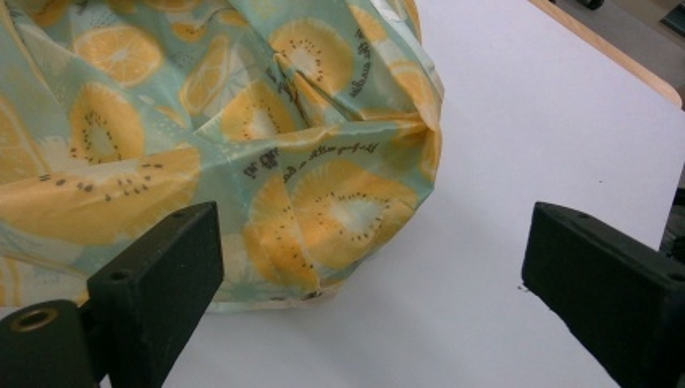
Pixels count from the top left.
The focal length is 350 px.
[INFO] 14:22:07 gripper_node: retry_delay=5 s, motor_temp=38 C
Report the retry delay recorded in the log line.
The retry delay is 5 s.
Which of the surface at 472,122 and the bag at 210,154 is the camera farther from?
The surface at 472,122.
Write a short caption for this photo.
Gripper over crumpled fruit-print fabric
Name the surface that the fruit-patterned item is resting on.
A white tabletop
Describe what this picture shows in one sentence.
A crumpled, shiny light green fabric item with a yellow-orange fruit slice print lies on a white tabletop, with two black gripper fingers in the foreground.
